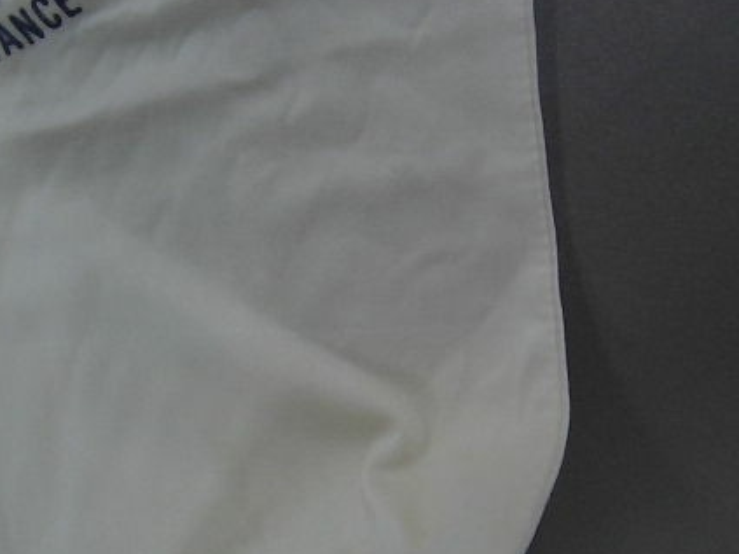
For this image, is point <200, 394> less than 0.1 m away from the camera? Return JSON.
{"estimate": false}
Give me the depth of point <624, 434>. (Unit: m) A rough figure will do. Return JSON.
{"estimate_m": 0.22}
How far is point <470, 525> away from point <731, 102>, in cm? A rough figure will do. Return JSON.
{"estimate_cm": 13}
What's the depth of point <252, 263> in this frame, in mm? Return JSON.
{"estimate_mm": 230}
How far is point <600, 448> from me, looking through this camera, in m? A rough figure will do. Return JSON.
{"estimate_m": 0.22}
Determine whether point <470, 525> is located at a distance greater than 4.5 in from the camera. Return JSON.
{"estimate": true}
